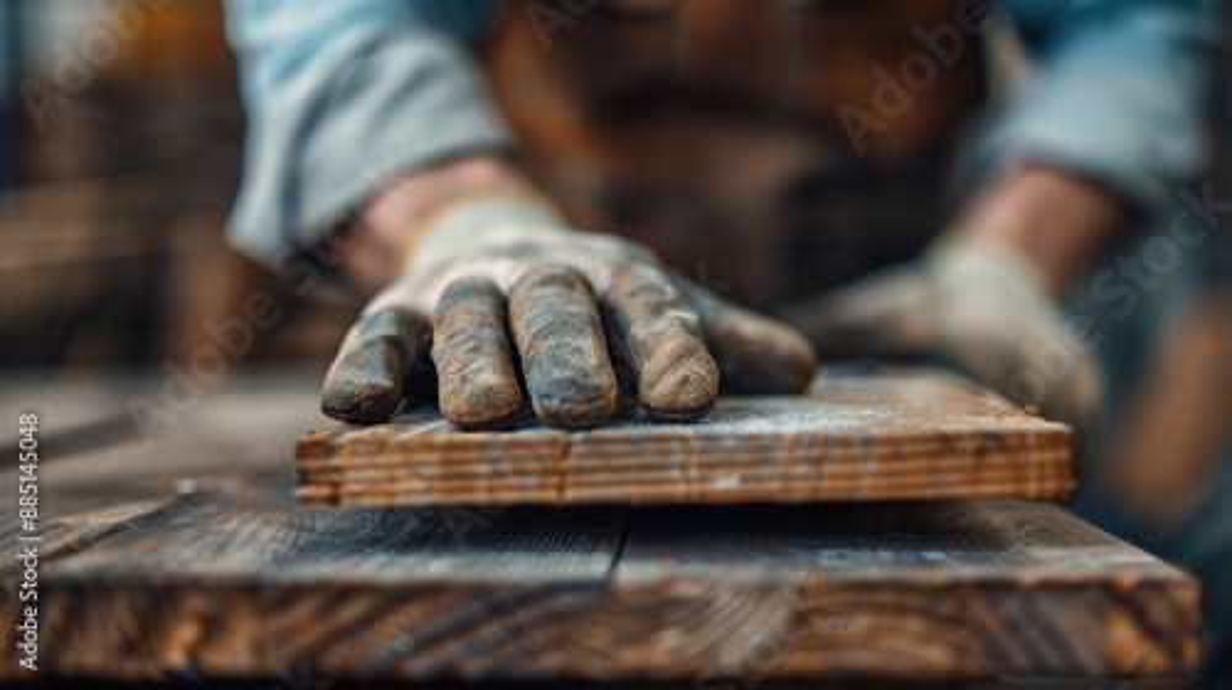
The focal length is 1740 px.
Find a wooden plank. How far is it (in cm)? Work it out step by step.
Position in the image: (710, 452)
Edges: (304, 466), (1065, 437)
Apparent size = sqrt((1065 - 304)^2 + (466 - 437)^2) = 762 px
True size ≈ 19.3 cm
Depth = focal length * true size / apparent size = 1740 * 19.3 / 762 = 44.1 cm
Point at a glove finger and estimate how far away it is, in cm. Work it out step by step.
Position in the image: (563, 348)
Edges: (540, 269), (585, 427)
Apparent size = sqrt((585 - 540)^2 + (427 - 269)^2) = 164 px
True size ≈ 4.5 cm
Depth = focal length * true size / apparent size = 1740 * 4.5 / 164 = 47.7 cm
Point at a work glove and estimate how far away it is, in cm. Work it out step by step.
Position in the image: (548, 328)
Edges: (360, 319), (809, 348)
Apparent size = sqrt((809 - 360)^2 + (348 - 319)^2) = 450 px
True size ≈ 13.2 cm
Depth = focal length * true size / apparent size = 1740 * 13.2 / 450 = 51.0 cm
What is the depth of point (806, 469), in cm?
43.6
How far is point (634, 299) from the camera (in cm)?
51.8
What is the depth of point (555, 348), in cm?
47.3
